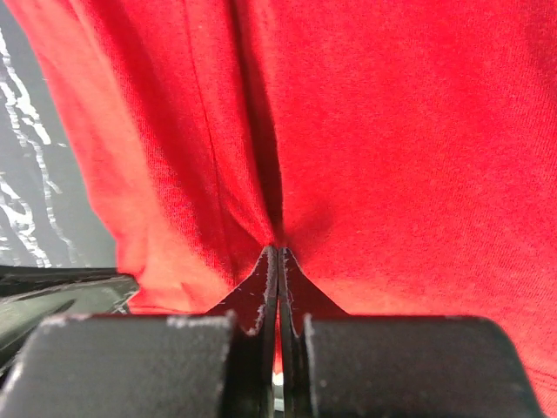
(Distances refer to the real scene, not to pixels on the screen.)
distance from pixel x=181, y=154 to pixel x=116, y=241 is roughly 8.9 centimetres
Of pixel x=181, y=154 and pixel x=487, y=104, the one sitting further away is pixel x=181, y=154.
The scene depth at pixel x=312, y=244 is 14.6 centimetres.
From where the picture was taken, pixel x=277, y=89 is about 12.5 centimetres away.
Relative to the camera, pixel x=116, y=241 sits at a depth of 20.2 centimetres.
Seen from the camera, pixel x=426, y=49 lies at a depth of 10.5 centimetres.
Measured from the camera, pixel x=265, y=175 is 14.3 centimetres away.
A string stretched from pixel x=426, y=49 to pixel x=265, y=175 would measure 7.4 centimetres.
